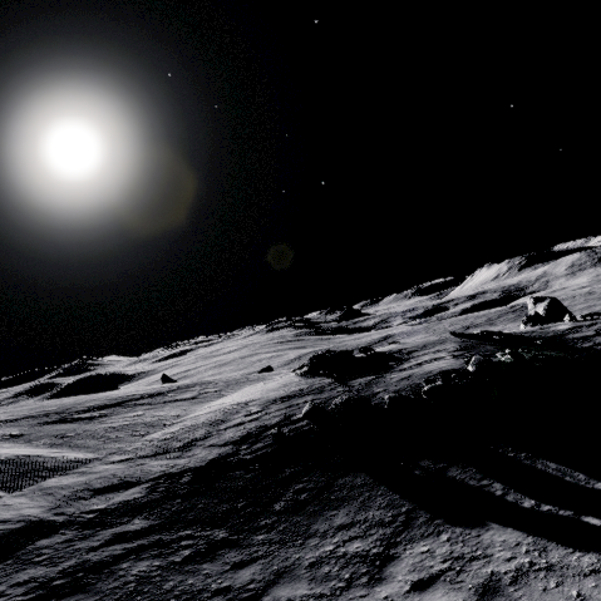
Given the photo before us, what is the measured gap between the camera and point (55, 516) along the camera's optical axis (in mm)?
13300

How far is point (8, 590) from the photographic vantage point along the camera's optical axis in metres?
9.86

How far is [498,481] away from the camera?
33.7 feet

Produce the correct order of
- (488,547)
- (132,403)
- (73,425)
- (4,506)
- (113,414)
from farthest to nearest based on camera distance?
1. (132,403)
2. (113,414)
3. (73,425)
4. (4,506)
5. (488,547)

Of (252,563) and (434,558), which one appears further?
(252,563)

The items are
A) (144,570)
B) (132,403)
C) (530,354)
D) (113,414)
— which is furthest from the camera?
(132,403)

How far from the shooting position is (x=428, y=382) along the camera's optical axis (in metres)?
15.9

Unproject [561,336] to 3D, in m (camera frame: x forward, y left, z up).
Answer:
(23.77, -16.37, -2.33)

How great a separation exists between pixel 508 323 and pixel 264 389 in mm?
59298

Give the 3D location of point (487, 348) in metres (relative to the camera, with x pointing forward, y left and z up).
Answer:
(22.06, -10.72, -2.76)

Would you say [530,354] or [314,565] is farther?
[530,354]

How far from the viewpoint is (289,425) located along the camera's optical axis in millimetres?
16873

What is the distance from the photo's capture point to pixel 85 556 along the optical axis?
10830mm

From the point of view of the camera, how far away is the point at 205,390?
95.3ft

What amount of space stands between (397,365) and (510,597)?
1459cm

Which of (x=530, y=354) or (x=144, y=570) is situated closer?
(x=144, y=570)

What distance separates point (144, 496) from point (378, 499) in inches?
305

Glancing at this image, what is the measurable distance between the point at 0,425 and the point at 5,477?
460 inches

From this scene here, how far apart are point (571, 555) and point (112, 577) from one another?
9732 millimetres

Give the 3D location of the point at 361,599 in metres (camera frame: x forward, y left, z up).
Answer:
(7.67, -1.20, -5.61)

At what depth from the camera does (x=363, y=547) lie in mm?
9191

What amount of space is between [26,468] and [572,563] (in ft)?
61.4

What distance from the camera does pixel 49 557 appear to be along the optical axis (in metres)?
11.0
